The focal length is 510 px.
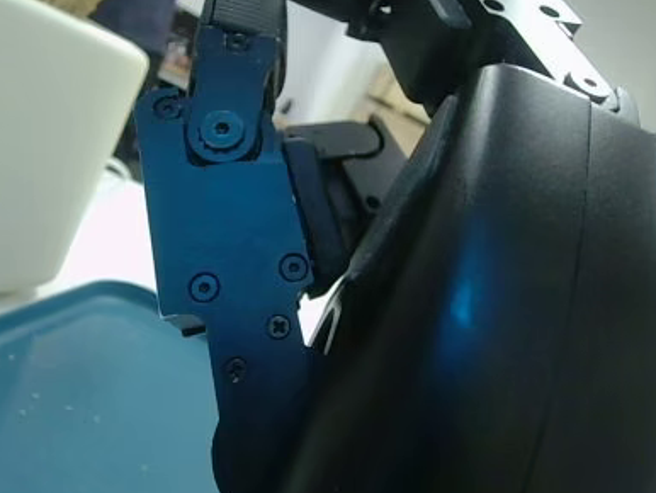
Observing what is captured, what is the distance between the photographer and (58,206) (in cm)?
29.7

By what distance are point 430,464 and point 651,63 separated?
157.18 inches

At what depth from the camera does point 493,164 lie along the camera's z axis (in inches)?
2.45

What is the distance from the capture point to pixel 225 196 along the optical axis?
0.248ft

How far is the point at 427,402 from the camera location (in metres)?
0.057

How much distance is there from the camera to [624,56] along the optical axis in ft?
10.649

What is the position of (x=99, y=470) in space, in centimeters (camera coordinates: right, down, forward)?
(-9.7, 9.4, 23.0)

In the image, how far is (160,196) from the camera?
0.075m

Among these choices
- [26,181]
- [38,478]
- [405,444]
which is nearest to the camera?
[405,444]

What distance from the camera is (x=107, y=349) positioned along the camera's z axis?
30.3 cm

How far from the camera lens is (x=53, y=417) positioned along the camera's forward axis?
0.241 meters

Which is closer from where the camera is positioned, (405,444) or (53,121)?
(405,444)

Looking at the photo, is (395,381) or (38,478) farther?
(38,478)

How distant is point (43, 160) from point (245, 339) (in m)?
0.255

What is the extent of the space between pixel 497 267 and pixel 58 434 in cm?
23.6

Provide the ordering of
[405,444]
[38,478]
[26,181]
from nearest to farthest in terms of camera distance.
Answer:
[405,444] < [38,478] < [26,181]

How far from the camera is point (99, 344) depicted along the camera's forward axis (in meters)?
0.302

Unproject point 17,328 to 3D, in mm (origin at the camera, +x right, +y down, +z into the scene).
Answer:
(-163, 43, 276)

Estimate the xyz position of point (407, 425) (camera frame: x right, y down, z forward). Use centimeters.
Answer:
(0.8, 1.9, 5.7)

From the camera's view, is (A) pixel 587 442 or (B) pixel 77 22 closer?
(A) pixel 587 442

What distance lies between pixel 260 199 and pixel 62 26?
23.7cm

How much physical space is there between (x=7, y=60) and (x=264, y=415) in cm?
24.6
